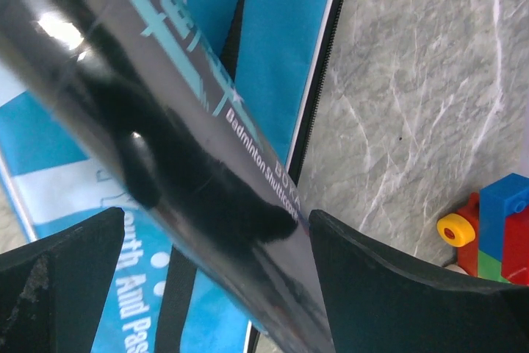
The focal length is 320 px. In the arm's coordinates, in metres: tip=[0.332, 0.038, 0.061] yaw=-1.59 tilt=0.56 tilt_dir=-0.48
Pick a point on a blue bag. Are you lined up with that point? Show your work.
Blue bag: pixel (170, 314)
Going straight down, the gripper lands at: (214, 215)
Gap right in the picture ≈ -0.023 m
Gap up in the picture ≈ -0.100 m
Picture right, in the arm's axes = (cos(yaw), sin(yaw)) = (cos(-1.59), sin(-1.59)) = (-0.019, -1.000)
Picture up, in the arm's axes = (-sin(yaw), cos(yaw)) = (1.000, -0.019)
Move = gap right · picture right + gap up · picture up = -0.023 · (-0.019, -1.000) + (-0.100) · (1.000, -0.019) = (-0.100, 0.025) m
Goal = tip + move = (0.332, 0.038) + (-0.100, 0.025) = (0.232, 0.063) m
Distance to move = √((-0.100)² + 0.025²) = 0.103 m
Lined up (within 0.02 m)? 0.103 ≥ 0.02, so no
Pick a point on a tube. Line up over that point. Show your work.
Tube: pixel (114, 59)
Going straight down, the gripper lands at: (214, 215)
Gap right in the picture ≈ -0.035 m
Gap up in the picture ≈ 0.069 m
Picture right, in the arm's axes = (cos(yaw), sin(yaw)) = (cos(-1.59), sin(-1.59)) = (-0.019, -1.000)
Picture up, in the arm's axes = (-sin(yaw), cos(yaw)) = (1.000, -0.019)
Move = gap right · picture right + gap up · picture up = -0.035 · (-0.019, -1.000) + 0.069 · (1.000, -0.019) = (0.070, 0.034) m
Goal = tip + move = (0.332, 0.038) + (0.070, 0.034) = (0.402, 0.072) m
Distance to move = √(0.070² + 0.034²) = 0.078 m
Already lined up (within 0.02 m)? 0.078 ≥ 0.02, so no
